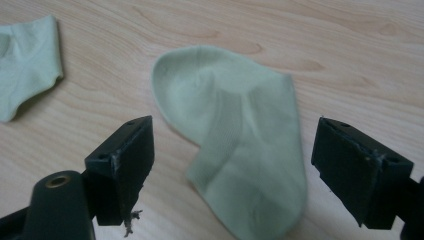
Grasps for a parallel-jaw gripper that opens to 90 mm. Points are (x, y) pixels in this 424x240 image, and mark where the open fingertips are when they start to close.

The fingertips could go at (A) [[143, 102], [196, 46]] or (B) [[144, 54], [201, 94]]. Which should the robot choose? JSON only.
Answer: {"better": "B", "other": "slips"}

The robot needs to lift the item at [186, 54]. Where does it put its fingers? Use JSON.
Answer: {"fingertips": [[169, 42], [206, 89]]}

